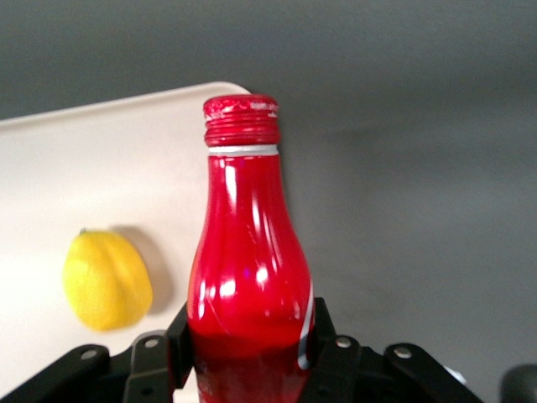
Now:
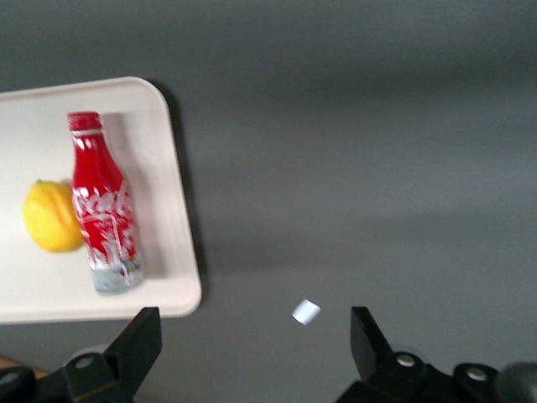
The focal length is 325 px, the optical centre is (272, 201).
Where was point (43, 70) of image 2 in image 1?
[93, 83]
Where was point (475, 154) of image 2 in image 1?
out of view
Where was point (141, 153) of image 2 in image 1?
hidden
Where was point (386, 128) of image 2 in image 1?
out of view
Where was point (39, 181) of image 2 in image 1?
[83, 231]
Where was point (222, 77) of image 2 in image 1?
[336, 81]
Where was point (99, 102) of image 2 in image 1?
[167, 120]
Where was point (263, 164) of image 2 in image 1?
[390, 193]
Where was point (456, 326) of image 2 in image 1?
out of view
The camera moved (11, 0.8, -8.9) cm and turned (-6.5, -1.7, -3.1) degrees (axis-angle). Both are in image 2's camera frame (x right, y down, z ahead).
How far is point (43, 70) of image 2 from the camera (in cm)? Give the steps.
Match in image 1: (93, 83)
Lens distortion: small
With the camera's turn undone = (93, 83) rotated by (6.5, 1.7, 3.1) degrees = (104, 32)
Disparity in x = 104 - 43 = 61 px
Pixels from centre = 104 - 272 = -168 px
Depth = (focal length · move right - pixels from centre · move ahead) / disparity = (325 · 11 - (-168) · (-8.9)) / 61 = (3575 - 1495.2) / 61 = 2079.8 / 61 = 34.1 cm
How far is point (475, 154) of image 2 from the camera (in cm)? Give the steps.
Match in image 1: out of view, so can't triangulate
Estimated depth ≈ 31.5 cm
